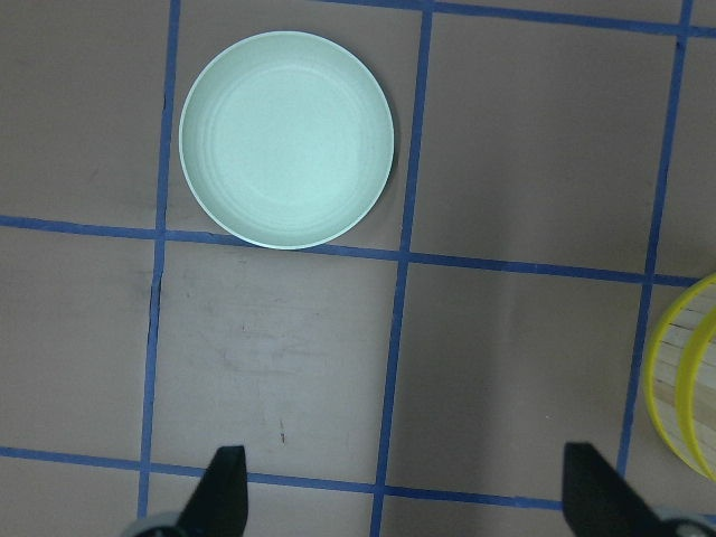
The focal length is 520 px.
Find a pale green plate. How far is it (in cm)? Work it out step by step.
Pixel: (286, 123)
Endpoints: (286, 31), (286, 247)
Size in the image = 247 - 31 = 216 px
Physical size ~ 19.9 cm
Depth = focal length * physical size / size in the image = 520 * 19.9 / 216 = 47.9 cm
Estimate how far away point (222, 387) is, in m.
0.53
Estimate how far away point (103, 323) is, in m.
0.52
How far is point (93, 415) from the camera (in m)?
0.53
